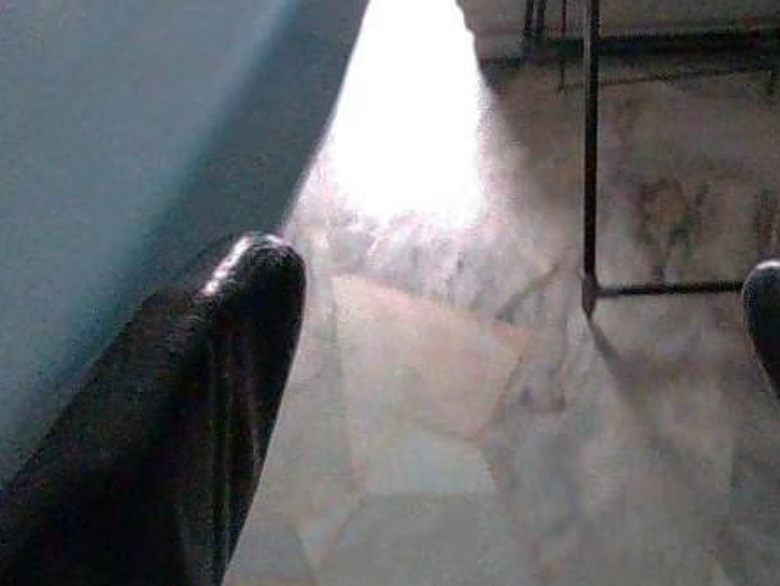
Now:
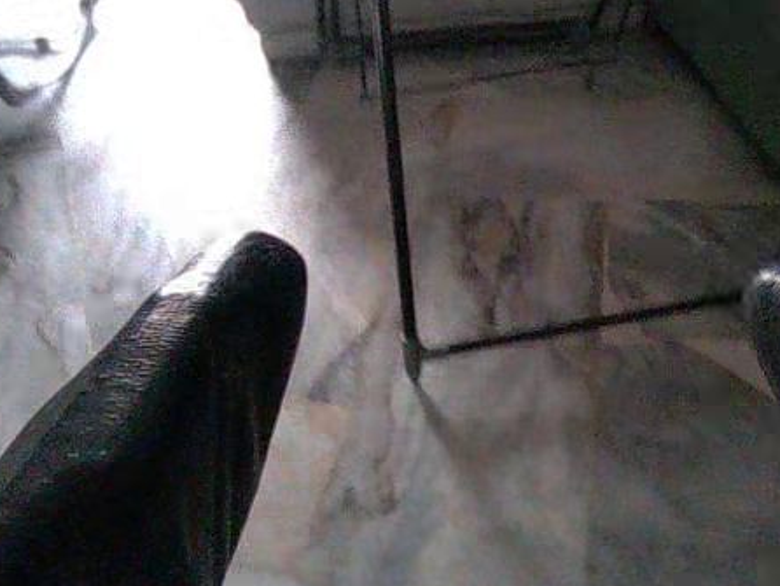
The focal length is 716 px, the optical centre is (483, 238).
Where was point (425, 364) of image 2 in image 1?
[599, 302]
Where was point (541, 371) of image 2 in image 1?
[702, 322]
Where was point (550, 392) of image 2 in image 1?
[709, 339]
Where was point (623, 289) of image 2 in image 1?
out of view
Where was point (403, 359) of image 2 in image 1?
[579, 298]
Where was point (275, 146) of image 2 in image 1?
[479, 126]
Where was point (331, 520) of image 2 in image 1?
[510, 409]
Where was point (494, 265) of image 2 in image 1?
[666, 233]
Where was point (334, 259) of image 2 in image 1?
[525, 217]
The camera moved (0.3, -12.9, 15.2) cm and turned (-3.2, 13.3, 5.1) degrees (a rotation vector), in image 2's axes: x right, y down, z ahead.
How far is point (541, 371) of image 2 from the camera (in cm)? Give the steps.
Match in image 1: (702, 322)
Lens distortion: small
Corrected for the turn = (702, 322) rotated by (3.2, -13.3, -5.1) degrees = (533, 267)
Shift in y = 267 − 371 = -104 px
Pixels from centre = 267 − 238 = 29 px
Depth = (focal length × move down − pixels from centre × move ahead) / shift = (716 × (-12.9) − 29 × 15.2) / (-104) = (-9236.4 − 440.8) / (-104) = -9677.2 / (-104) = 93.1 cm
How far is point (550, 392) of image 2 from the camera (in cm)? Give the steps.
Match in image 1: (709, 339)
Lens distortion: small
Corrected for the turn = (709, 339) rotated by (3.2, -13.3, -5.1) degrees = (541, 283)
Shift in y = 283 − 392 = -109 px
Pixels from centre = 283 − 238 = 45 px
Depth = (focal length × move down − pixels from centre × move ahead) / shift = (716 × (-12.9) − 45 × 15.2) / (-109) = (-9236.4 − 684) / (-109) = -9920.4 / (-109) = 91.0 cm
